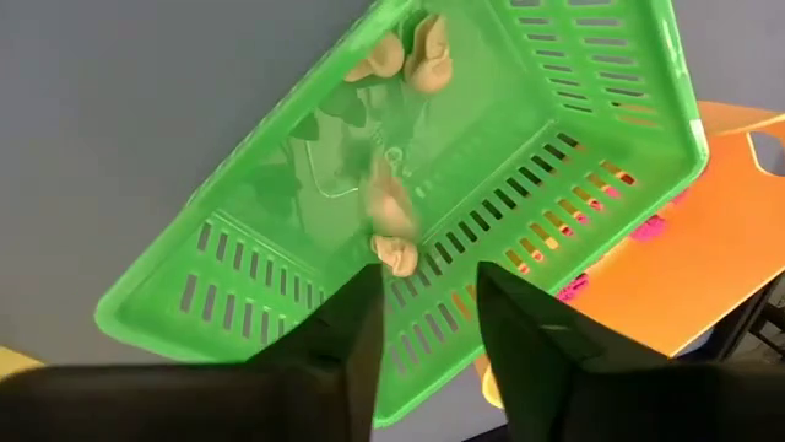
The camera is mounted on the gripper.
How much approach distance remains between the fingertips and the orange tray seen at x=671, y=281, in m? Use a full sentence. Counting only the direction the gripper points, the orange tray seen at x=671, y=281 is ahead of the jaw tips by 0.088 metres.
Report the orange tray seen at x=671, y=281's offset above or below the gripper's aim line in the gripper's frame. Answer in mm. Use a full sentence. The up/down move of the end effector in its own frame that lines it up with the orange tray seen at x=671, y=281 is 47 millimetres down.
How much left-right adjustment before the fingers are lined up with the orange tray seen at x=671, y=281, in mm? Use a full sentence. The off-center distance of the orange tray seen at x=671, y=281 from the gripper centerline is 136 millimetres to the right.
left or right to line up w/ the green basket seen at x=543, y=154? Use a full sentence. With respect to the fingers, the green basket seen at x=543, y=154 is located on the right.
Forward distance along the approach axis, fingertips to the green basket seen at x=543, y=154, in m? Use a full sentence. Along the gripper's pointing direction, the green basket seen at x=543, y=154 lies ahead of the fingertips by 0.071 metres.
